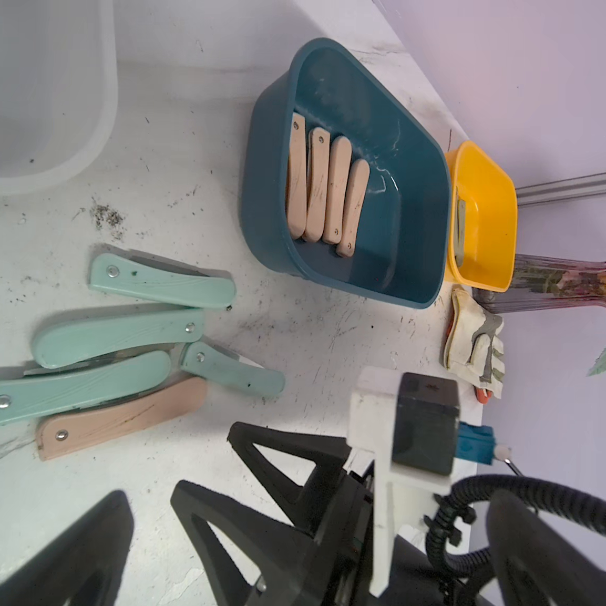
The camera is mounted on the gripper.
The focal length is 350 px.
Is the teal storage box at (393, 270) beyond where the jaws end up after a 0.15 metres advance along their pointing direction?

yes

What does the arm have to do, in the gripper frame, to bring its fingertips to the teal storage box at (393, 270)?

right 0.096 metres, down 0.063 metres and forward 0.337 metres

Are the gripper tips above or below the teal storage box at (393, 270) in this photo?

below

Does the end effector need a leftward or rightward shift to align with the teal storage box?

right

